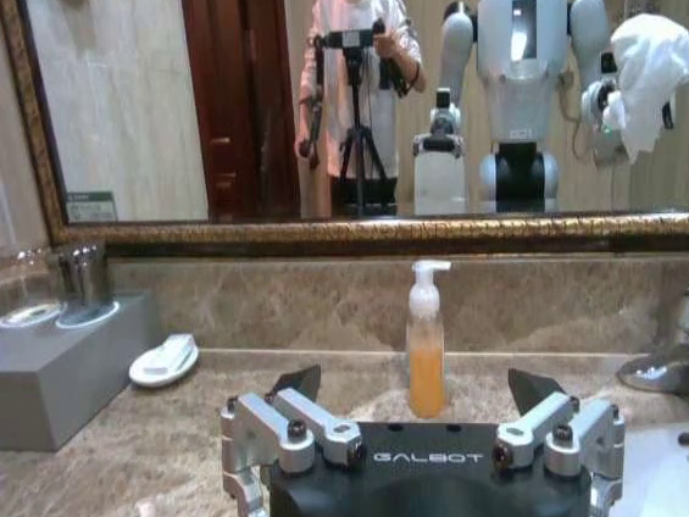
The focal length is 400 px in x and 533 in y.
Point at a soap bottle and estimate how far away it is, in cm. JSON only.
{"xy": [423, 328], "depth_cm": 51.9}
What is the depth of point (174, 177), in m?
1.11
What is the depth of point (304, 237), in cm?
62.9
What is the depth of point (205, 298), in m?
0.67
